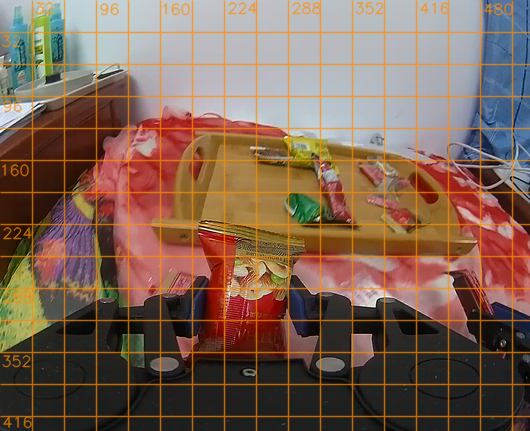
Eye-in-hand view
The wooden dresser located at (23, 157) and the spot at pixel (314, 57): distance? approximately 0.61 m
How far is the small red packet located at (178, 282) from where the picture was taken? approximately 0.23 m
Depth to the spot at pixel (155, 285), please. approximately 0.23 m
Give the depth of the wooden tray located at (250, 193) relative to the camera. approximately 0.35 m
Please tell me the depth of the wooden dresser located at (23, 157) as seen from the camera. approximately 0.25 m
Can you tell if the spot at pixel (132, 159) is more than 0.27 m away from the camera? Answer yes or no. yes
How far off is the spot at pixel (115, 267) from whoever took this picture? approximately 0.23 m
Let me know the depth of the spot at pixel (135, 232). approximately 0.28 m
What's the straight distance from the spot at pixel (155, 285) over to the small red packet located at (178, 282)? approximately 0.02 m
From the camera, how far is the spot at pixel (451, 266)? approximately 0.28 m
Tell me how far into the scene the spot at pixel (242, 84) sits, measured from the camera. approximately 0.62 m
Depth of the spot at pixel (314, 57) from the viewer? approximately 0.58 m
